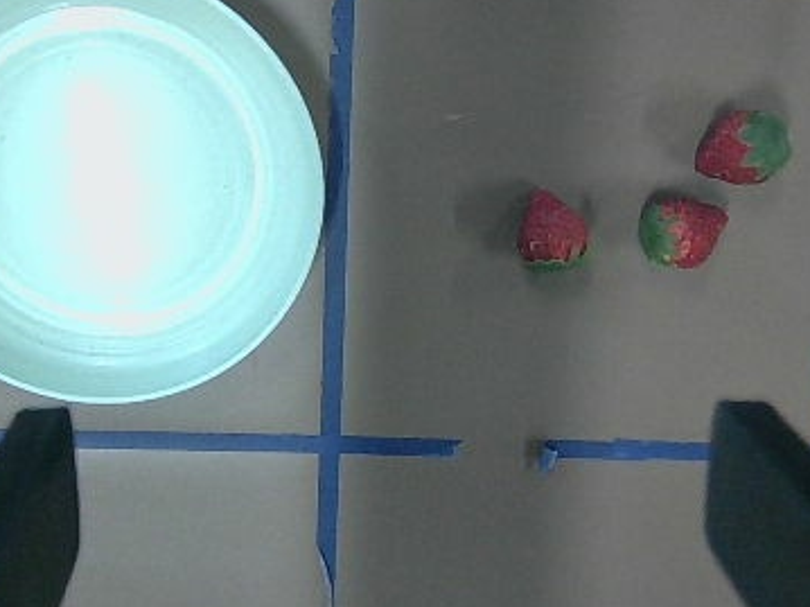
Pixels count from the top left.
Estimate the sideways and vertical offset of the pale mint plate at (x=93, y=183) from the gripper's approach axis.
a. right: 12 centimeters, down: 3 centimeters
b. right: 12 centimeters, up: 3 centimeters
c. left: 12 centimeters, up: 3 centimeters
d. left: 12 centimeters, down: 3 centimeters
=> d
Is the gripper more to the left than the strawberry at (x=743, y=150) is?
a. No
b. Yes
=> b
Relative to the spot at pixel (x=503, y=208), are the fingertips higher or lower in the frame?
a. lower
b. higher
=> a
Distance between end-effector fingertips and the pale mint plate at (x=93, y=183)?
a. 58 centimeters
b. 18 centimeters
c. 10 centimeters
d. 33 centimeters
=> d
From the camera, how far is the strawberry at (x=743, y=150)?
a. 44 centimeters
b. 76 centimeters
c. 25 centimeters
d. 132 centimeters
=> a
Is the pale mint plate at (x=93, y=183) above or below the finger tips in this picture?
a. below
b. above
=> b
